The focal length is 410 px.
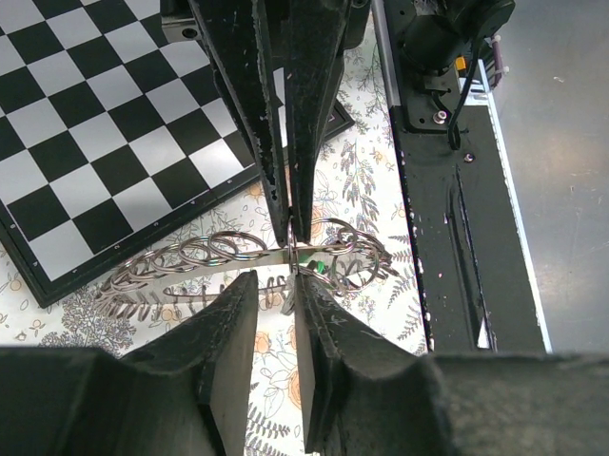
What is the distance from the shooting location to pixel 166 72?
0.371 m

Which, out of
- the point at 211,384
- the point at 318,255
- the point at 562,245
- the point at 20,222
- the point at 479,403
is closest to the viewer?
the point at 479,403

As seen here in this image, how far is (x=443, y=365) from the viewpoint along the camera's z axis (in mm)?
33

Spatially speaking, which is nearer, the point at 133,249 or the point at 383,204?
the point at 133,249

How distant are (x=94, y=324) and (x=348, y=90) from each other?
335mm

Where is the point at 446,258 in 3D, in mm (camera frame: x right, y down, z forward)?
(140, 31, 413)

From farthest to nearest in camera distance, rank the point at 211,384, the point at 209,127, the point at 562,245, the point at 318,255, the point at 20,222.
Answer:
1. the point at 562,245
2. the point at 209,127
3. the point at 20,222
4. the point at 318,255
5. the point at 211,384

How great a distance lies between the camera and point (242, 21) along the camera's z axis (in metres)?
0.106

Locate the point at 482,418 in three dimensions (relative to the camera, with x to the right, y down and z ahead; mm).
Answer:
(13, 14, 31)

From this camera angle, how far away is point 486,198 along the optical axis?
1.456ft

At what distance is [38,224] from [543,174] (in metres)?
0.510

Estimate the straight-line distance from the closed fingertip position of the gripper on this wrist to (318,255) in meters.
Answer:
0.021

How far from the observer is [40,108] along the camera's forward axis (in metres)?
0.331

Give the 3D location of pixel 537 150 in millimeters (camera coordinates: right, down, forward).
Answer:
(265, -89, 483)

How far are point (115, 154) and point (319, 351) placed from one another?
31.5 cm

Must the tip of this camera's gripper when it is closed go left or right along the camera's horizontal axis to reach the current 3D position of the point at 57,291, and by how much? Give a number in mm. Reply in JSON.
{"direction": "left", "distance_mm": 175}

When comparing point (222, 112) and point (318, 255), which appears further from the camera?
point (222, 112)

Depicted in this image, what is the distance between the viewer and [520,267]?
1.411 feet

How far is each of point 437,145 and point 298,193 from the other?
0.356 m

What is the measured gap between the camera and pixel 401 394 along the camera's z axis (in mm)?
36

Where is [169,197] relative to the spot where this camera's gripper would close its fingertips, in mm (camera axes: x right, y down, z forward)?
(-102, -46, 191)

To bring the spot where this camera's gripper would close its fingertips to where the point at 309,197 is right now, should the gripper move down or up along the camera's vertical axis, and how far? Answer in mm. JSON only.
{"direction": "up", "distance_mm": 30}

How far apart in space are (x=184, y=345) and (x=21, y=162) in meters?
0.322

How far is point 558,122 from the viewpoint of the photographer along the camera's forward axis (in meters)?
0.505

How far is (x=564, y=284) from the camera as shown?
43.9 cm

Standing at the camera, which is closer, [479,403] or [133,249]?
[479,403]

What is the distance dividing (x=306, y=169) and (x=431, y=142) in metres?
0.354
